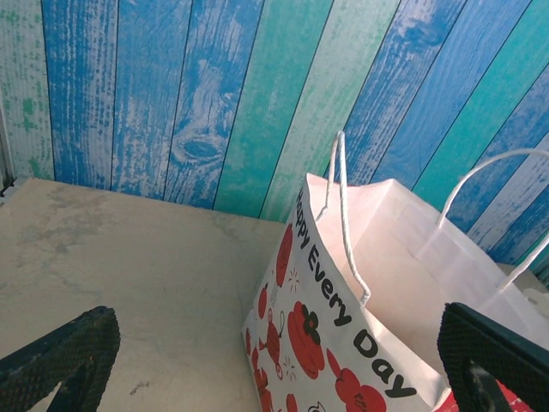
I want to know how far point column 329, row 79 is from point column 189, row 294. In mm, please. about 398 mm
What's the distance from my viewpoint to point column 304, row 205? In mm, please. about 284 mm
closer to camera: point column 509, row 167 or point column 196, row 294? point column 196, row 294
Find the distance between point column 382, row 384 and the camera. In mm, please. about 192 mm
